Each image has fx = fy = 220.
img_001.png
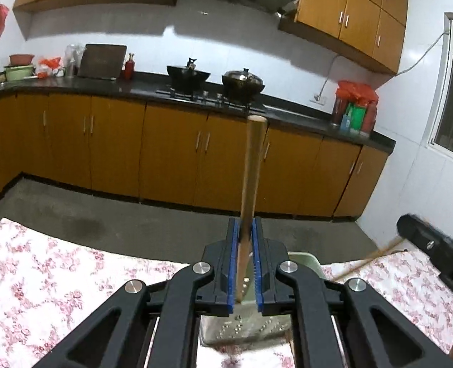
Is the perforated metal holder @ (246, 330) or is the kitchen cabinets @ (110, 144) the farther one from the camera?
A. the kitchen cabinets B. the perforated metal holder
A
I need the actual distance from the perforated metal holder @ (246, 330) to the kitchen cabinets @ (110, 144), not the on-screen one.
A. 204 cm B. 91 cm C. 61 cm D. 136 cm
D
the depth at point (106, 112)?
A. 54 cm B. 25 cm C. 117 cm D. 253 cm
C
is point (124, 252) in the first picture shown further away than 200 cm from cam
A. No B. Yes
A
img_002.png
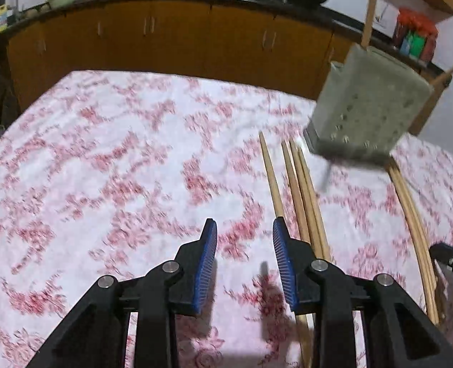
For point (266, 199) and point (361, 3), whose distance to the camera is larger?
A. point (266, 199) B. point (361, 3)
B
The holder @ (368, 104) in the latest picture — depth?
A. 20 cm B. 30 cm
A
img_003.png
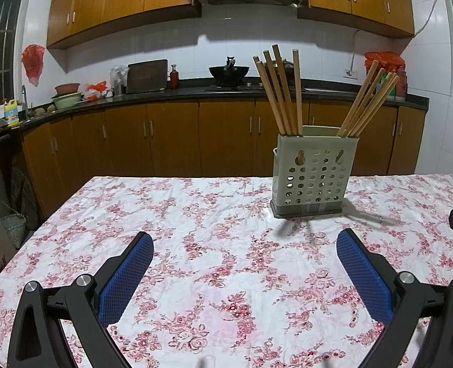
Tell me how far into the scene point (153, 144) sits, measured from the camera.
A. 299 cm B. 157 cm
B
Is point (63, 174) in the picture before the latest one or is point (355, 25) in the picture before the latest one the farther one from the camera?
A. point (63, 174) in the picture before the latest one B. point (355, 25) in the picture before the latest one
B
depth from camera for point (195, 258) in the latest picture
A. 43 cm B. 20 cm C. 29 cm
C
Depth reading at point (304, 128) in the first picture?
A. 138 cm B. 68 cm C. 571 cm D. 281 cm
A
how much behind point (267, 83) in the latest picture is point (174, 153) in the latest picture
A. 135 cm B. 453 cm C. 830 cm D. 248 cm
A
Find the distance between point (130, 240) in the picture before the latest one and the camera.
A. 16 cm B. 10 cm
A
